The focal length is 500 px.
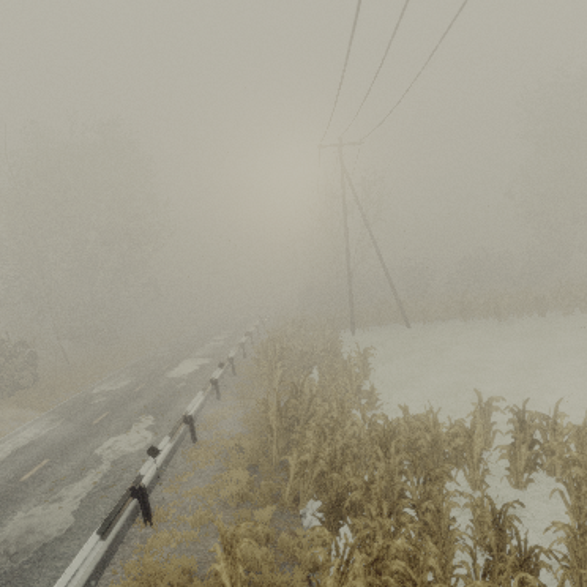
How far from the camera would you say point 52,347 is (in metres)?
34.3

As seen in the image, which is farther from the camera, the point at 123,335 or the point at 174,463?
the point at 123,335

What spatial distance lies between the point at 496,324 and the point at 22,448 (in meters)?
25.8

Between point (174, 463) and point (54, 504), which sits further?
point (174, 463)

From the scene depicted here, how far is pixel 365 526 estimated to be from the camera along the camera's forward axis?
876 cm

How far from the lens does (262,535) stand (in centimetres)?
846

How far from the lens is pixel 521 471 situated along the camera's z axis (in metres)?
9.61

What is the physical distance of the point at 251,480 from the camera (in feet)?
36.3

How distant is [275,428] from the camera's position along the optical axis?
12255 mm

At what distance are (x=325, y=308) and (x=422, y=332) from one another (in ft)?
32.7

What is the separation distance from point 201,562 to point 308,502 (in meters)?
3.01

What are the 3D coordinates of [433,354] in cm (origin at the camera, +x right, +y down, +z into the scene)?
(717, 328, 2549)

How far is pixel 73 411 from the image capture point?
69.2 feet

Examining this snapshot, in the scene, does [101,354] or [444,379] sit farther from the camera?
[101,354]

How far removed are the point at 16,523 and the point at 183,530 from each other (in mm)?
4008

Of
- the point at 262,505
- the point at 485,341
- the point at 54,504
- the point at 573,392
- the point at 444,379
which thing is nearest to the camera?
the point at 262,505

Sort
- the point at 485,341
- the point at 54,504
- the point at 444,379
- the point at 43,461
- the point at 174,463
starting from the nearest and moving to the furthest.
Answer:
the point at 54,504, the point at 174,463, the point at 43,461, the point at 444,379, the point at 485,341

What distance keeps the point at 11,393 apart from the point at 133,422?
1278 centimetres

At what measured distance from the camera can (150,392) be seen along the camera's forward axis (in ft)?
73.9
